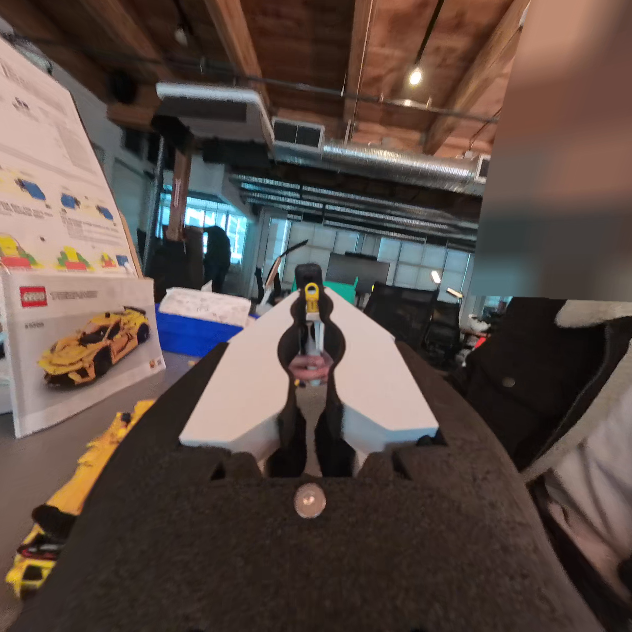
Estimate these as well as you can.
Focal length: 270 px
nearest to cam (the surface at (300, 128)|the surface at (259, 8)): The surface at (259, 8).
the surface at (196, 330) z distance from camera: 66 cm.
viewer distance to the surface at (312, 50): 292 cm.
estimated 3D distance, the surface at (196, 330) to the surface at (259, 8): 360 cm.
